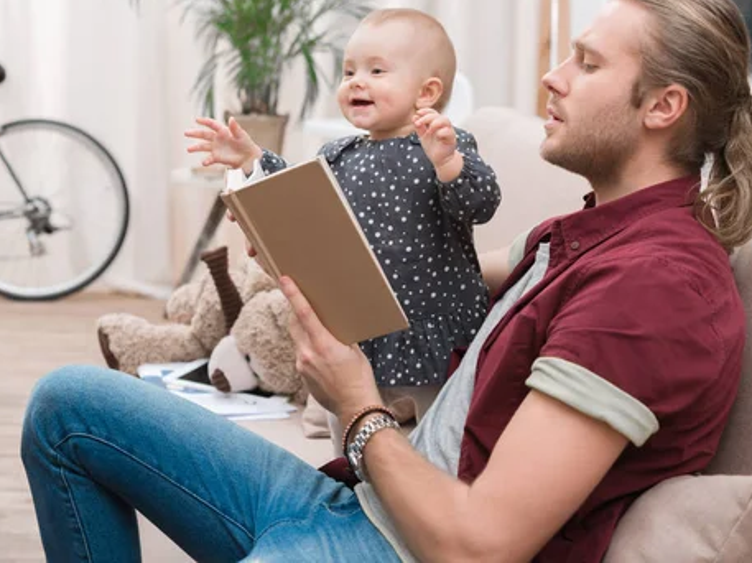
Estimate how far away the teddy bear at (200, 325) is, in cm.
222.5
